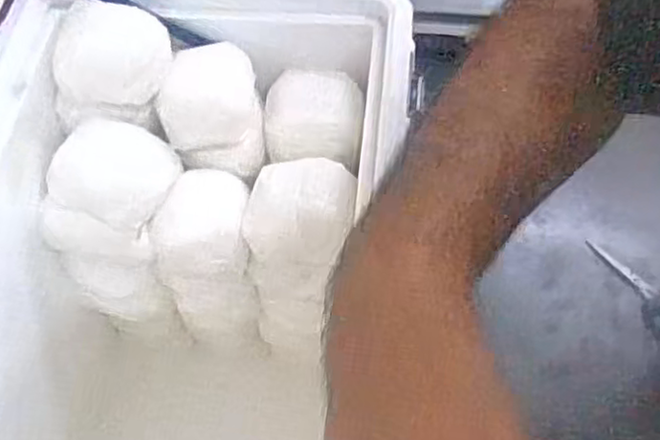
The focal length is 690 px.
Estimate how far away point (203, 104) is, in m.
0.53
